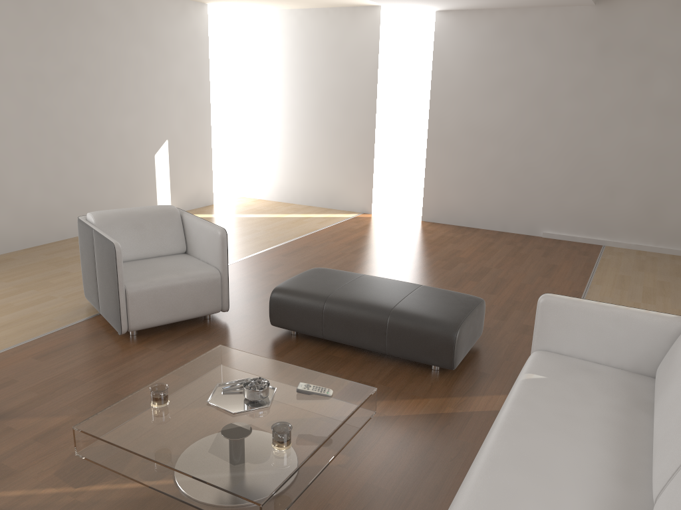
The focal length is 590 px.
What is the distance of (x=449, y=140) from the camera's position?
7.15 m

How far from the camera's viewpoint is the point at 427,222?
746 cm

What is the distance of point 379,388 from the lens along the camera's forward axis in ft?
10.8

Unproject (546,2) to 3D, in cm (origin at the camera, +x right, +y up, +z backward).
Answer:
(212, 259, -604)

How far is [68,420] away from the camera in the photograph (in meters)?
2.88

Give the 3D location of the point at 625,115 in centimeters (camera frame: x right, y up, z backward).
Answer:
(300, 147, -621)

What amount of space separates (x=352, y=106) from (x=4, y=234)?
4289mm

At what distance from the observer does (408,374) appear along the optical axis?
346 centimetres

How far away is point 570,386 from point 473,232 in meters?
4.59

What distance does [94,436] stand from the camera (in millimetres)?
2253

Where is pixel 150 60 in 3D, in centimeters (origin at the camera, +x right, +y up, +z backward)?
(-219, 226, -682)

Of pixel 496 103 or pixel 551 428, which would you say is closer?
pixel 551 428

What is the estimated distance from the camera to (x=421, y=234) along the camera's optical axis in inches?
269

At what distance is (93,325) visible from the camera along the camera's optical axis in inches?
158

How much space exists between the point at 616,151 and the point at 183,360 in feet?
16.7

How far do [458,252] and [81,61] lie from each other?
4335 millimetres

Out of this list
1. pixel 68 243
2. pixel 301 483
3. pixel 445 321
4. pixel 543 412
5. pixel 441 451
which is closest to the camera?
pixel 301 483

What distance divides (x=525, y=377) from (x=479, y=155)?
4.79 metres

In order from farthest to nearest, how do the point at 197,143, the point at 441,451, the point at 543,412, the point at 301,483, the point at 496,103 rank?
1. the point at 197,143
2. the point at 496,103
3. the point at 441,451
4. the point at 543,412
5. the point at 301,483

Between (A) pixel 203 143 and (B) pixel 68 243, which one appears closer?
(B) pixel 68 243

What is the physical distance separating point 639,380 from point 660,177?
4.27m

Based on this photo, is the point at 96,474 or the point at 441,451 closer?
the point at 96,474

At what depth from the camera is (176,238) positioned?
14.5 ft
